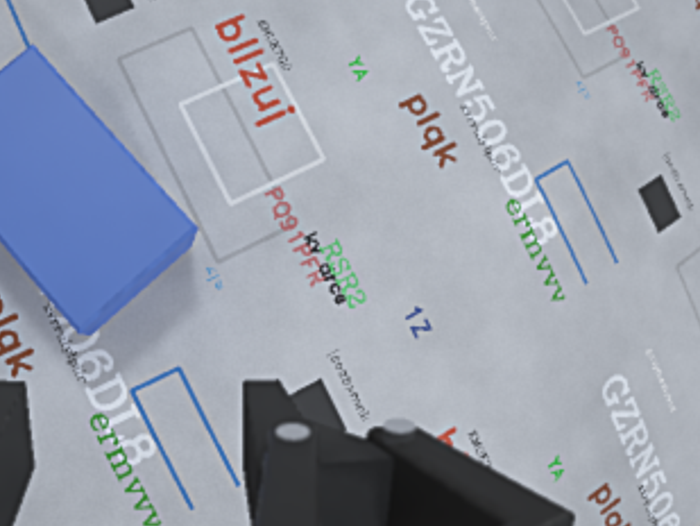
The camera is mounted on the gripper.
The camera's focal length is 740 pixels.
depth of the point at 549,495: 28.2 cm
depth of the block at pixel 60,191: 20.4 cm
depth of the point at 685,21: 32.8 cm
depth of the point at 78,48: 25.3 cm
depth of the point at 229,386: 25.5 cm
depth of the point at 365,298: 27.1 cm
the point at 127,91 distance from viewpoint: 25.6 cm
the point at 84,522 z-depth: 23.6 cm
